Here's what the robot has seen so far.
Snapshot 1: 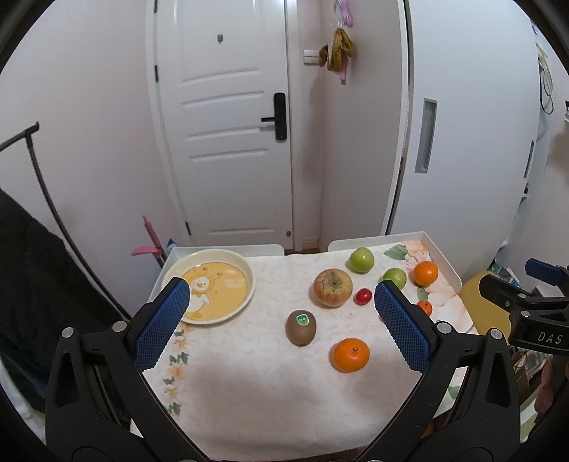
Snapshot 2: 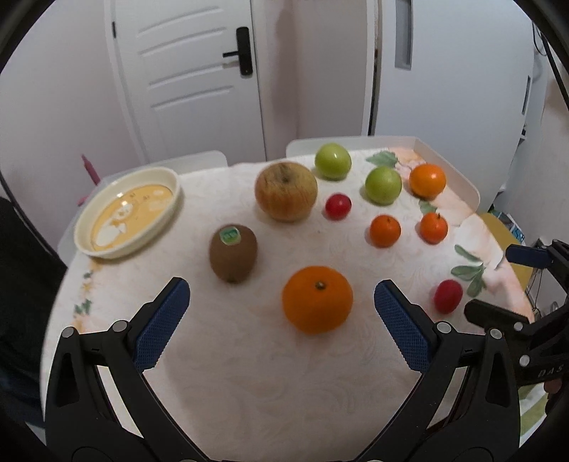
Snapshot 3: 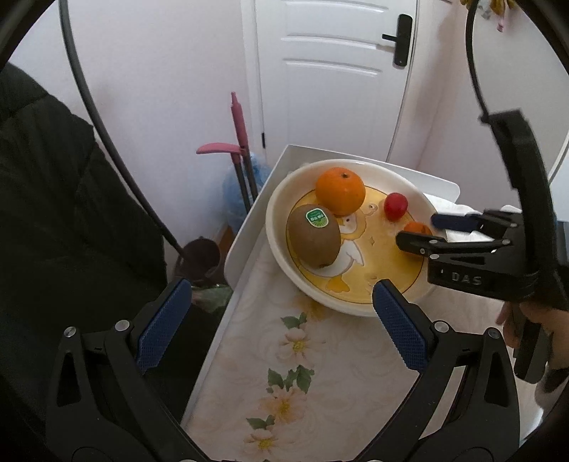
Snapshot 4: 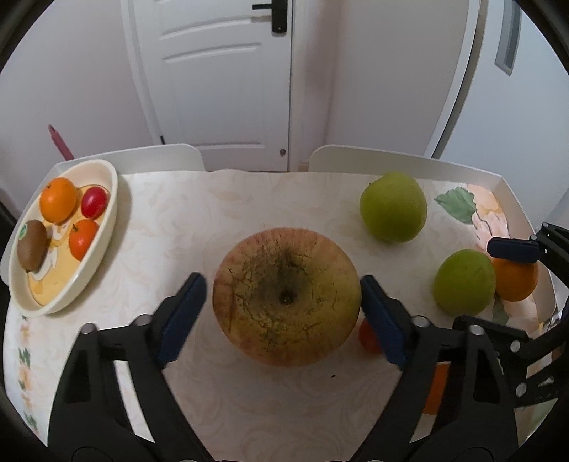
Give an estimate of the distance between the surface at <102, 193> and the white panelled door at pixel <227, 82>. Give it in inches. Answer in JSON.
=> {"value_in": 36.6}
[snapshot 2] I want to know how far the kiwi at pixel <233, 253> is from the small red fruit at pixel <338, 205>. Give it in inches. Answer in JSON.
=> {"value_in": 5.2}
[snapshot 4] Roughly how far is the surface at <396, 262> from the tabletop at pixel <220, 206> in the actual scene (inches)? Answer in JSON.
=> {"value_in": 6.0}
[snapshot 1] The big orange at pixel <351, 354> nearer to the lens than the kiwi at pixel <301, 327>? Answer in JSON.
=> {"value": true}
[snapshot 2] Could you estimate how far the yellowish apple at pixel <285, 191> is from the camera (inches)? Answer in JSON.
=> {"value_in": 8.9}
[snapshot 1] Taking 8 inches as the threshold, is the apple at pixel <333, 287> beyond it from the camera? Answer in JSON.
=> {"value": true}
